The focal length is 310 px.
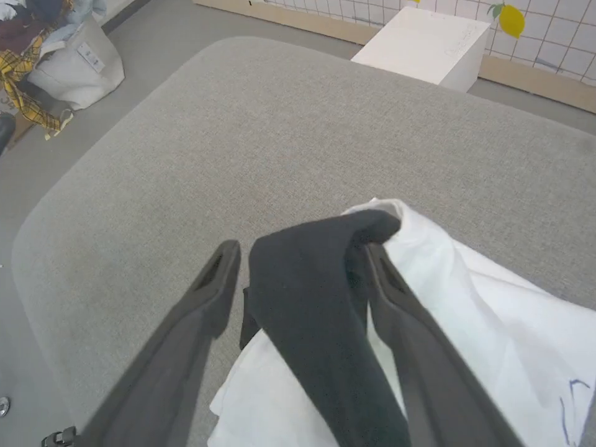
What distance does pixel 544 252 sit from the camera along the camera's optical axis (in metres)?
0.212

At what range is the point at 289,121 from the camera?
1.136ft

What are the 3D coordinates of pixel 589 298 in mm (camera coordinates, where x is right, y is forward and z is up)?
(185, 192, -48)

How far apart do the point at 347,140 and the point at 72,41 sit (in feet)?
4.396

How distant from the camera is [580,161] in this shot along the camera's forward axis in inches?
9.83

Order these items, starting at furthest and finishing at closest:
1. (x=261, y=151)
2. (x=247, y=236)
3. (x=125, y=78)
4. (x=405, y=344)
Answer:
1. (x=125, y=78)
2. (x=261, y=151)
3. (x=247, y=236)
4. (x=405, y=344)

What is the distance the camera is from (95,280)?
0.313 metres

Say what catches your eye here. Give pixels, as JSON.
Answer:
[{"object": "white cloth", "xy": [481, 311]}, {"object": "black sleeve", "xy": [315, 279]}]

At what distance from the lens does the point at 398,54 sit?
688 millimetres

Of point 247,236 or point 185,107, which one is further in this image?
point 185,107

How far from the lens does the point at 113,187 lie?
37.1 cm

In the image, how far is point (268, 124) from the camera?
352 mm

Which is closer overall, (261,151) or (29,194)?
(261,151)

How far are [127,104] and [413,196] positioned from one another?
53.29 inches

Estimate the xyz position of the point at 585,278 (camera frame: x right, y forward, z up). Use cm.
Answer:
(18.8, 19.8, -3.6)

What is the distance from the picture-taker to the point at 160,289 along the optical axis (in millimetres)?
282

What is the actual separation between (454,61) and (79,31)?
1295 millimetres

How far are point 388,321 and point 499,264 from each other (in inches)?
6.98
